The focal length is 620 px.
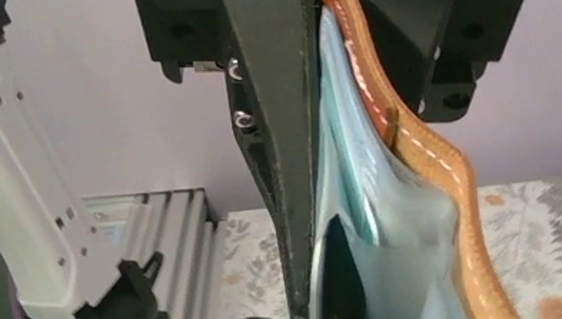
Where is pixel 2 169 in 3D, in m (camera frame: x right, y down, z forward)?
(-0.172, 0.006, 0.383)

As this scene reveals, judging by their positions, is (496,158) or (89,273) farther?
(496,158)

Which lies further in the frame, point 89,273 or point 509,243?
point 509,243

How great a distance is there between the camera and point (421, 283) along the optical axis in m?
0.084

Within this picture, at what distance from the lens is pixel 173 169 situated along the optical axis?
2.583ft

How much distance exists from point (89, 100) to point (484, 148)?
1.600 feet

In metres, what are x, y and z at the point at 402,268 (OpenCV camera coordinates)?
(0.017, 0.015, 0.087)

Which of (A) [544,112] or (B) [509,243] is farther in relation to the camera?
(A) [544,112]

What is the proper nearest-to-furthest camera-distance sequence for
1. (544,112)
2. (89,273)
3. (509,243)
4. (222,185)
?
(89,273), (509,243), (544,112), (222,185)

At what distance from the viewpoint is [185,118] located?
2.443 ft

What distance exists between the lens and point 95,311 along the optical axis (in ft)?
1.454

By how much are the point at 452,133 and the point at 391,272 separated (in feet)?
2.287

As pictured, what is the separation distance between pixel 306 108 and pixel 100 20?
1.985 feet

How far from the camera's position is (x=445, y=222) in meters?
0.084

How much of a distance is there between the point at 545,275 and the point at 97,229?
1.434 feet

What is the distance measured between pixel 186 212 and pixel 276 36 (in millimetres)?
658

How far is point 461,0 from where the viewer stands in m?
0.167

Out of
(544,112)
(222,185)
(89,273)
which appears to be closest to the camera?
(89,273)

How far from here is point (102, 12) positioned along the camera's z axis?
66.9 centimetres

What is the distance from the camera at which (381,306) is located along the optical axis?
8.9cm

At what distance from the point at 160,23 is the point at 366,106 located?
0.289 feet

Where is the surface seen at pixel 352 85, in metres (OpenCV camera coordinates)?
(0.012, -0.012, 0.099)

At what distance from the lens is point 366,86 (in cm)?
9.9
